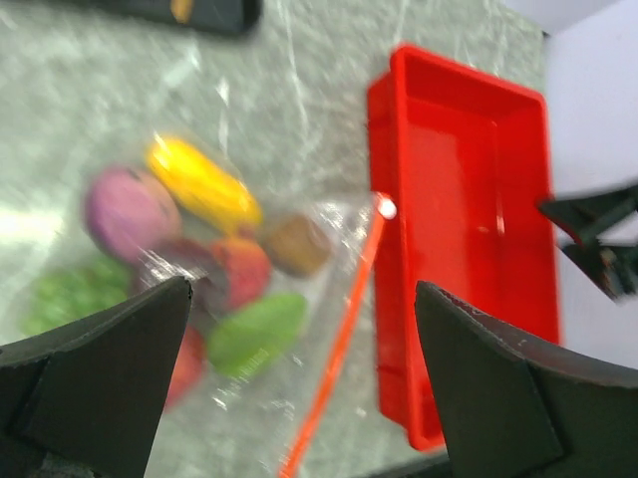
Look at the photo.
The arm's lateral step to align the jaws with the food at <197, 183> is 9.7 centimeters left.
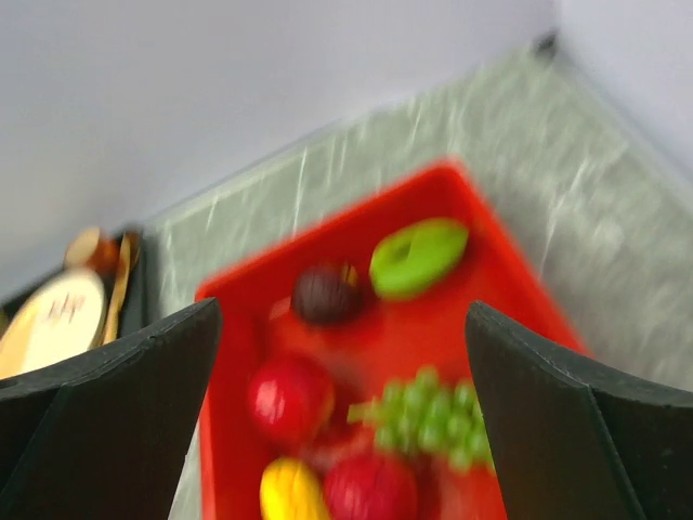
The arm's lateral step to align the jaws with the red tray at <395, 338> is 4.3 centimeters right.
